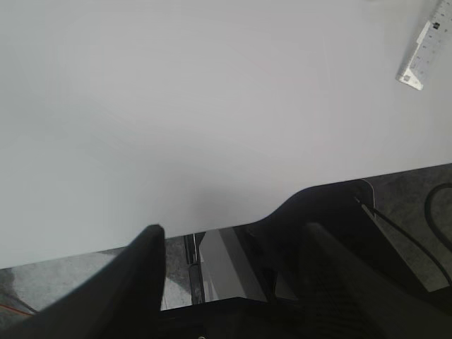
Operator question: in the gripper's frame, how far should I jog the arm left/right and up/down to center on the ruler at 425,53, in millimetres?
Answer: Shift 183 mm right and 47 mm up.
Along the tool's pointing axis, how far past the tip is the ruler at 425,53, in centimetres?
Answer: Close to 24.2 cm.
